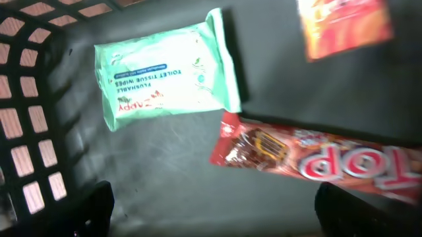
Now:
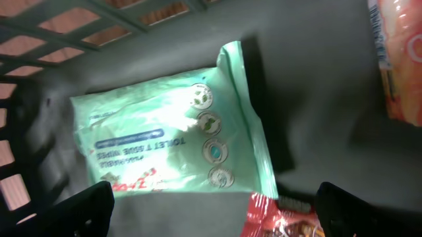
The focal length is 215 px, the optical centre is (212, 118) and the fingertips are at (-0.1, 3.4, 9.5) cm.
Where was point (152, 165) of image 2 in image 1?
[156, 89]
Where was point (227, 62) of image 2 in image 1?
[211, 21]
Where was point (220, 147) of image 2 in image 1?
[205, 75]
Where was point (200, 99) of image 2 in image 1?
[193, 42]
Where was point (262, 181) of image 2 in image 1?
[230, 101]
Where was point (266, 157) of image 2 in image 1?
[233, 84]
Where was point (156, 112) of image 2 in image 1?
[162, 51]
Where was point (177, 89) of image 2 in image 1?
[179, 35]
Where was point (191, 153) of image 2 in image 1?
[185, 79]
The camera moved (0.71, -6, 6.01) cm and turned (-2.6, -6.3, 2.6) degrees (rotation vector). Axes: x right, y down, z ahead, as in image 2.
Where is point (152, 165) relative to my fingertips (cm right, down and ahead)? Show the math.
In image 1: (156, 89)
Lens distortion: small
Without the rotation = (156, 89) rotated by (2.6, 6.3, -2.6) degrees = (179, 82)
Shift in y = 82 − 165 = -83 px
Pixels from centre = 82 − 118 = -36 px
Depth = (focal length × move down − pixels from centre × move ahead) / shift = (215 × (-6) − (-36) × 6.01) / (-83) = (-1290 − (-216.36)) / (-83) = -1073.64 / (-83) = 12.9 cm
Right of the camera = (x − centre x) × depth / focal length = (152 − 212) × 12.9 / 215 = -3.6 cm
Down from the camera = (y − centre y) × depth / focal length = (165 − 118) × 12.9 / 215 = 2.8 cm
From the fingertips = (right, down, depth) − fingertips = (-3.6, 2.8, 12.9) − (-0.1, 3.4, 9.5) = (-3.5, -0.6, 3.4) cm
Between the fingers? no
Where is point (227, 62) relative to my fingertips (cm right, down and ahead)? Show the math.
In image 1: (211, 21)
Lens distortion: small
Without the rotation = (211, 21) rotated by (2.6, 6.3, -2.6) degrees = (230, 8)
Shift in y = 8 − 62 = -54 px
Pixels from centre = 8 − 118 = -110 px
Depth = (focal length × move down − pixels from centre × move ahead) / shift = (215 × (-6) − (-110) × 6.01) / (-54) = (-1290 − (-661.1)) / (-54) = -628.9 / (-54) = 11.6 cm
Right of the camera = (x − centre x) × depth / focal length = (227 − 212) × 11.6 / 215 = 0.8 cm
Down from the camera = (y − centre y) × depth / focal length = (62 − 118) × 11.6 / 215 = -3.0 cm
From the fingertips = (right, down, depth) − fingertips = (0.8, -3.0, 11.6) − (-0.1, 3.4, 9.5) = (0.9, -6.4, 2.1) cm
Between the fingers? no
